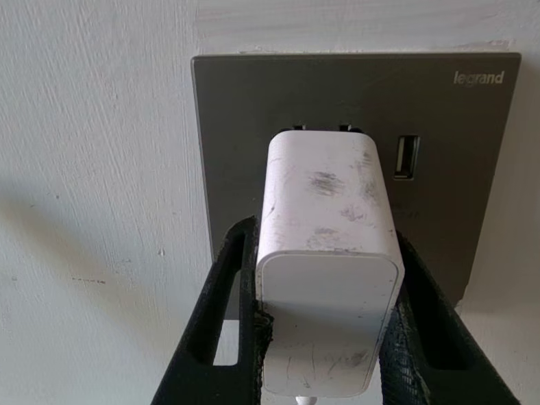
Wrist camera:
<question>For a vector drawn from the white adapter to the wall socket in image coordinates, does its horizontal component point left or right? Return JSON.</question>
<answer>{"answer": "right"}</answer>
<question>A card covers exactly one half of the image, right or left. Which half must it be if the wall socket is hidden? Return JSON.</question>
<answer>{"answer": "right"}</answer>
